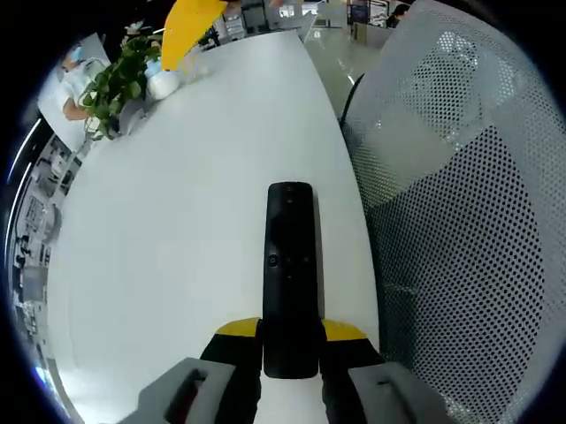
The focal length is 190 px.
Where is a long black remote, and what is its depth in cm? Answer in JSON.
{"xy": [292, 320], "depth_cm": 10.7}
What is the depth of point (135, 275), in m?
0.156
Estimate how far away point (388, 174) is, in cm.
14.6
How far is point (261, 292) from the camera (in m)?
0.138
